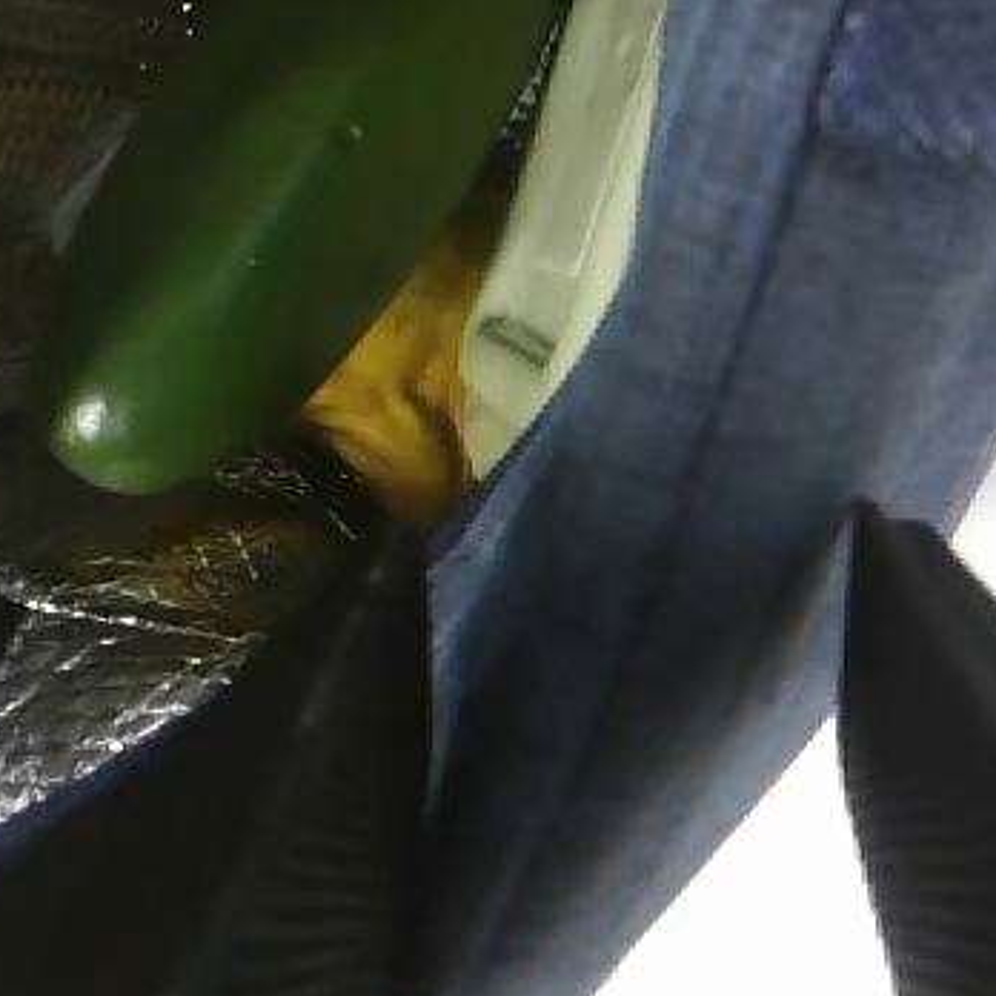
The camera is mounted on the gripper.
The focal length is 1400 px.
Question: how far left or right do the fingers have to go to be in line with the dark green cucumber at (310, 147)
Answer: Left by 0.041 m.

Question: From the tips of the fingers, how far forward along the approach axis is the dark green cucumber at (310, 147)?
Answer: About 0.077 m.

Question: What vertical jog, in the gripper's own frame, puts the fingertips in line with the dark green cucumber at (310, 147)?
Answer: Up by 0.020 m.

